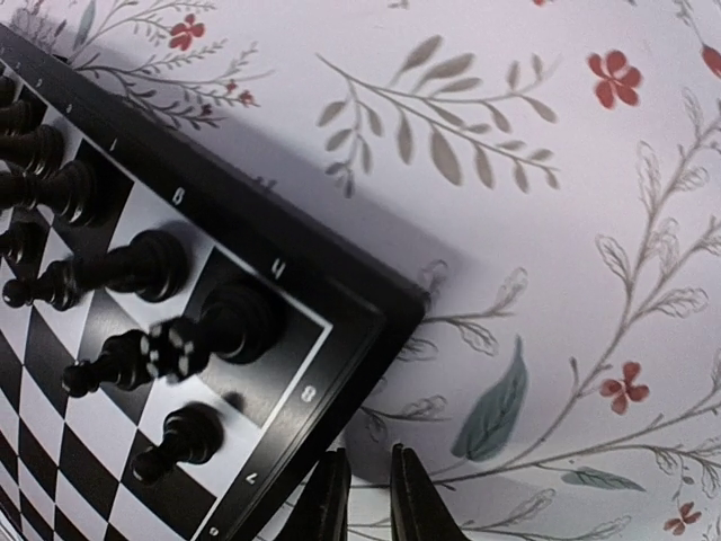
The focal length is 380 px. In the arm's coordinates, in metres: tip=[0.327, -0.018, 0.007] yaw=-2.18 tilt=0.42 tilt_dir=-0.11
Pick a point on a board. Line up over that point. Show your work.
Board: at (69, 485)
Spot straight below the gripper: (369, 459)
Offset right in the image ≈ -0.140 m
Offset up in the image ≈ -0.047 m
Image right, in the arm's axes = (cos(yaw), sin(yaw)) = (cos(-2.18), sin(-2.18)) = (-0.572, -0.820)
Image up, in the arm's axes = (-sin(yaw), cos(yaw)) = (0.820, -0.572)
Move = offset right * image right + offset up * image up = -0.140 * (-0.572, -0.820) + (-0.047) * (0.820, -0.572) = (0.042, 0.142) m
Goal = tip + move = (0.327, -0.018) + (0.042, 0.142) = (0.369, 0.124) m
Distance to move = sqrt(0.042^2 + 0.142^2) = 0.148 m
Lined up to begin with (within 0.02 m)? 0.148 >= 0.02, so no
